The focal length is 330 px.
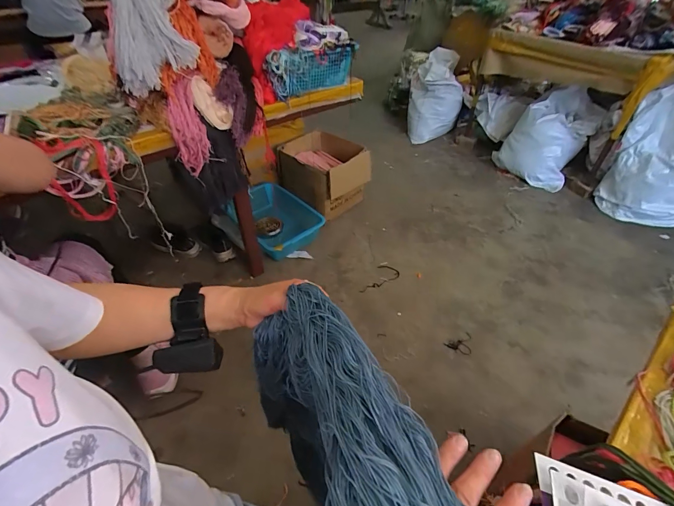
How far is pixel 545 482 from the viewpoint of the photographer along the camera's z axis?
269 millimetres

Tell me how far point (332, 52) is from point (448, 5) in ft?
5.77

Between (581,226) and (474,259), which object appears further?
(581,226)

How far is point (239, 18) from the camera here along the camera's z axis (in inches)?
35.17

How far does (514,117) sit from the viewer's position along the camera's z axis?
2.05 meters

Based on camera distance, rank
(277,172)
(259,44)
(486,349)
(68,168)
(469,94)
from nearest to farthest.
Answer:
(68,168), (259,44), (486,349), (277,172), (469,94)

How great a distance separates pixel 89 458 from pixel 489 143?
236.3 centimetres

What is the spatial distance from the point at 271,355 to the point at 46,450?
0.25m

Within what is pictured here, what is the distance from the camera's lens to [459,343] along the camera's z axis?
1.15 m

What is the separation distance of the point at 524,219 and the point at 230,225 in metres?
1.41

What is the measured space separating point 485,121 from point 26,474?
2.41 meters

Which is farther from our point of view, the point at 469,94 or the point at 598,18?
the point at 469,94

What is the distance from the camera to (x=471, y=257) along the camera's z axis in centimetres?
147.0

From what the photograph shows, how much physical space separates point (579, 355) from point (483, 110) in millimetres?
1541

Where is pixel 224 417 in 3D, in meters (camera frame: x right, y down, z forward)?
(-0.334, 0.486, 0.987)

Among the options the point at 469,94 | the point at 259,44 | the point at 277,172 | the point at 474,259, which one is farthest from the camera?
the point at 469,94

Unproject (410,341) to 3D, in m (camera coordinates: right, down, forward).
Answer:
(0.261, 0.314, 1.180)

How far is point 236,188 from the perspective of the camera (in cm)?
109.0

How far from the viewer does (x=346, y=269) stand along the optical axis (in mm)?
1391

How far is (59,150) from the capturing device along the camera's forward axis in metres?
0.76

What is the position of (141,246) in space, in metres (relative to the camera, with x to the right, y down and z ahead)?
(-0.894, -0.028, 1.529)

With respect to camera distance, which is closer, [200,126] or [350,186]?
[200,126]

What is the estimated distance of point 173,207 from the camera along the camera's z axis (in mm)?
1857
